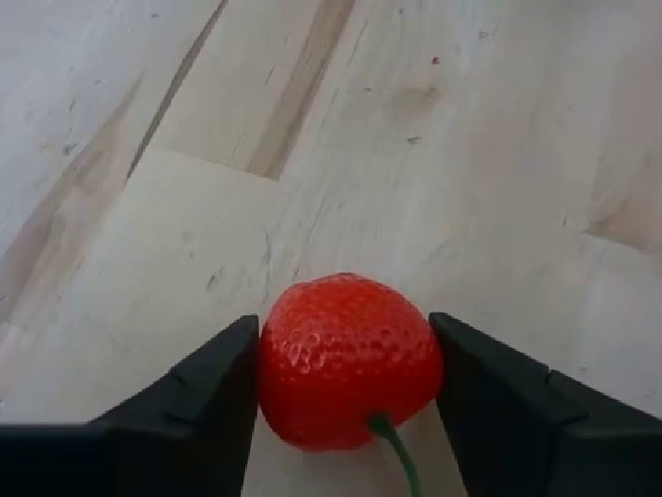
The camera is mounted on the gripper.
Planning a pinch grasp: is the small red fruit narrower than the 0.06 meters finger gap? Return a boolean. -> true
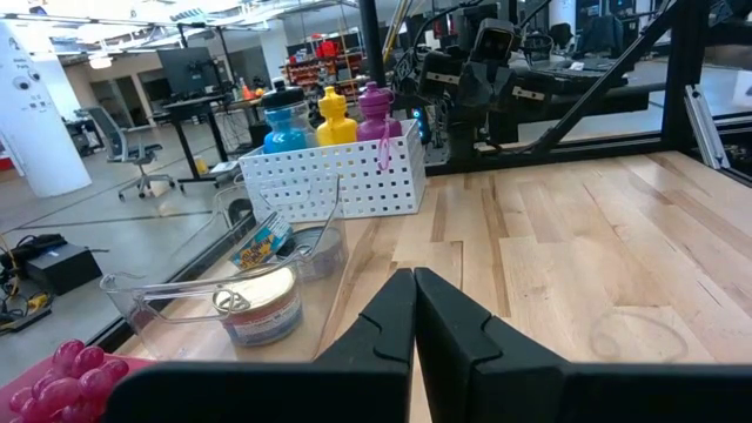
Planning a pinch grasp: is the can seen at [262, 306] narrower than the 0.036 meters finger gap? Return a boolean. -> false
